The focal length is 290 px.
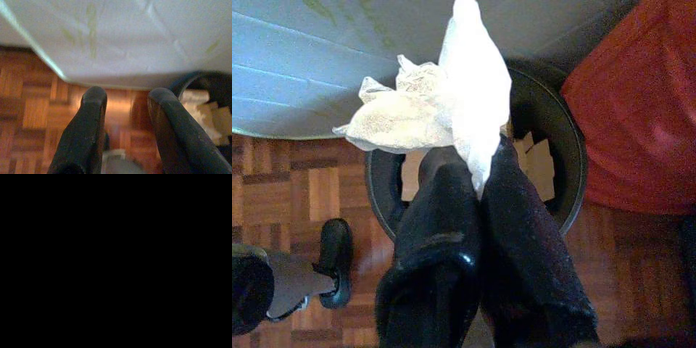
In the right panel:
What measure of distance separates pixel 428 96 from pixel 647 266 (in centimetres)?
70.4

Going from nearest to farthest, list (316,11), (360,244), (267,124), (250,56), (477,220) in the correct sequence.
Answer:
(477,220) < (316,11) < (250,56) < (267,124) < (360,244)

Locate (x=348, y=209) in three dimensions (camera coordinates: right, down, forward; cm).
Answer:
(-26.2, 8.5, 67.3)

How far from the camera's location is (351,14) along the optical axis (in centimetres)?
26.9

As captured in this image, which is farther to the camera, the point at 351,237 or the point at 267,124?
the point at 351,237

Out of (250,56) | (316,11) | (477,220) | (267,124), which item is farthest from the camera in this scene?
(267,124)

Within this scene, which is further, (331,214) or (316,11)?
(331,214)

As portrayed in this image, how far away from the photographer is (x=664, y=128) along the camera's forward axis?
0.26 meters

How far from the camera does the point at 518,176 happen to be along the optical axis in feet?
0.21

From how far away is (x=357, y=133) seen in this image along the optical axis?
10.3 cm

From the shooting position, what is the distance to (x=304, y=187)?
0.69m

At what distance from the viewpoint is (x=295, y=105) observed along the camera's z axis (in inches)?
18.30

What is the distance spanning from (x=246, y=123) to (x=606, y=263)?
0.78 m

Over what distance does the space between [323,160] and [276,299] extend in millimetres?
368

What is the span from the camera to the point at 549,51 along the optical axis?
1.183 ft

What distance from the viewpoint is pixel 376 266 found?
0.66 metres

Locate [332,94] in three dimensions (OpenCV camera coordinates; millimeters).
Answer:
(-194, -117, 435)

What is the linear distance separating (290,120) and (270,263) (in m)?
0.28

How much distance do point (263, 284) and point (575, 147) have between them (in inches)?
16.60

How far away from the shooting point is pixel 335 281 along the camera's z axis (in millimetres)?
609

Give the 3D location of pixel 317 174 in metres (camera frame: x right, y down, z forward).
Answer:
(-0.339, 0.005, 0.684)

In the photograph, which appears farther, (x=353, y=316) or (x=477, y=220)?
(x=353, y=316)

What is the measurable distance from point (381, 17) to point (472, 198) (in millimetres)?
276
